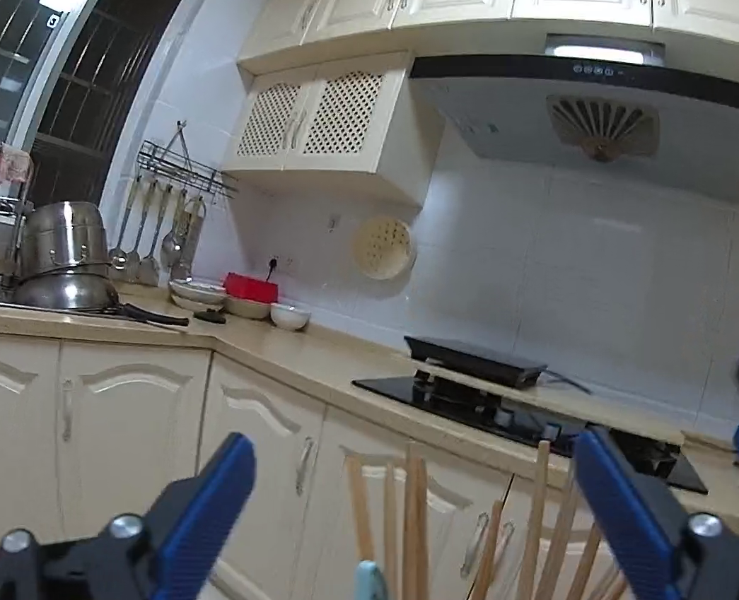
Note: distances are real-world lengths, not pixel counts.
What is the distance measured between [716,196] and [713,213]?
56mm

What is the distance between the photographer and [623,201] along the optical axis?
1.117 m

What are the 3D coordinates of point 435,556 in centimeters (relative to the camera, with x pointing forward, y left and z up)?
(71.4, -11.5, -48.4)

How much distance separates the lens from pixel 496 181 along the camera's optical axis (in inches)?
52.94

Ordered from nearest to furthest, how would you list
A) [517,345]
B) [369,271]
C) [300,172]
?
1. [517,345]
2. [300,172]
3. [369,271]

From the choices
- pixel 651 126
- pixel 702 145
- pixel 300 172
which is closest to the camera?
pixel 702 145

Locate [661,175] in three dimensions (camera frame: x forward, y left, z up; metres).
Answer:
(1.025, -0.838, 0.377)

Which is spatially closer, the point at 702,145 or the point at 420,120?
the point at 702,145

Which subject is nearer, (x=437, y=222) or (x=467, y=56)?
(x=467, y=56)

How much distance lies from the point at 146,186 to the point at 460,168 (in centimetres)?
111.3

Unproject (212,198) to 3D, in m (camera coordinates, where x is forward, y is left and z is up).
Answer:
(1.636, 0.633, 0.407)

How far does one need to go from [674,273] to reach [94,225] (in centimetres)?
162.5

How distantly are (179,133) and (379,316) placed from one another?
1.011m

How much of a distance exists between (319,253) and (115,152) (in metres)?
0.893

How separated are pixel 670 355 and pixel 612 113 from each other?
0.676 meters

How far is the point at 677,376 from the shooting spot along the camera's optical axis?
0.976 metres

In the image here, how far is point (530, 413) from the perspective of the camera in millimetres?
811

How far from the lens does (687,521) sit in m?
0.067

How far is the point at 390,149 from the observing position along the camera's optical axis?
48.95 inches

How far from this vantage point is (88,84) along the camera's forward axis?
1.170 m

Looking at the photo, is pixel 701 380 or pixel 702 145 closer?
pixel 702 145

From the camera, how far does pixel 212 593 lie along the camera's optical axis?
1037mm

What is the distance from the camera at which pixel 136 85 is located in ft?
4.309
